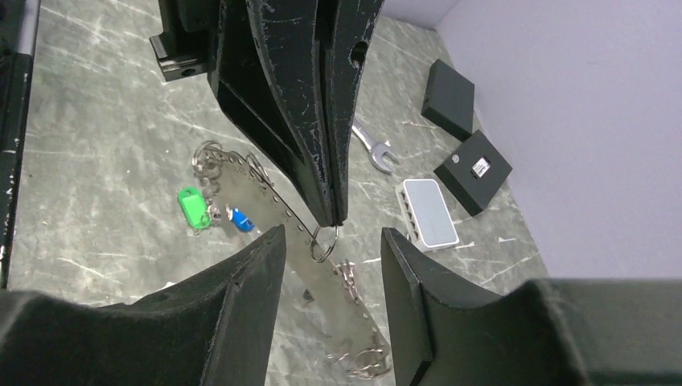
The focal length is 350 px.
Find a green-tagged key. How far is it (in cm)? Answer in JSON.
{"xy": [192, 204], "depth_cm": 35.9}
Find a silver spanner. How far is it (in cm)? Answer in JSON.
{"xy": [380, 149], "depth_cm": 53.1}
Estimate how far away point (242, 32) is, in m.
0.119
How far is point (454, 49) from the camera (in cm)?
78.8
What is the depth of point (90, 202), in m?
0.321
